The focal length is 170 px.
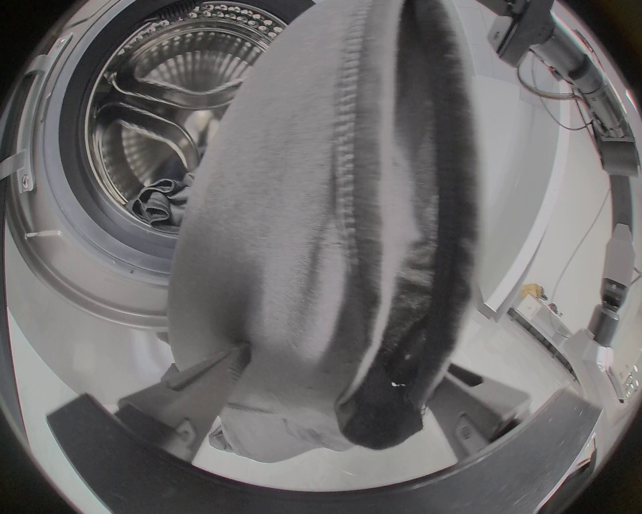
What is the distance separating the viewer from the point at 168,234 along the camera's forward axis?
170 mm

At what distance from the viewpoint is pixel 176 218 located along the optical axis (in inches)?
7.16

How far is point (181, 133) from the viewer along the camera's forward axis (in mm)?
247

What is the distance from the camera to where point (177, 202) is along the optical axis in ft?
0.583

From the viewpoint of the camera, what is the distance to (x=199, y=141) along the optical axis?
27.8 centimetres
